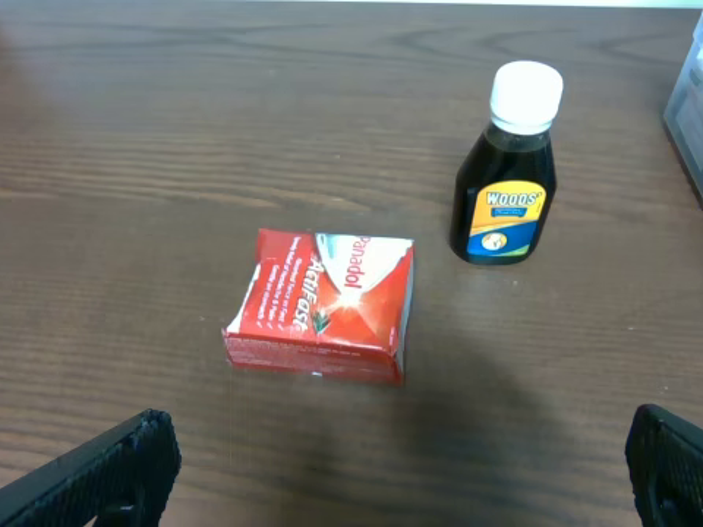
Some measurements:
Relative to the gripper, the red carton located at column 320, row 322 is on the left.
Moving the red carton located at column 320, row 322 over to the bottle located at column 506, row 182 requires a horizontal shift in the frame to the right.
Toward the bottle located at column 506, row 182, the red carton located at column 320, row 322 must move in the image in this vertical direction: up.
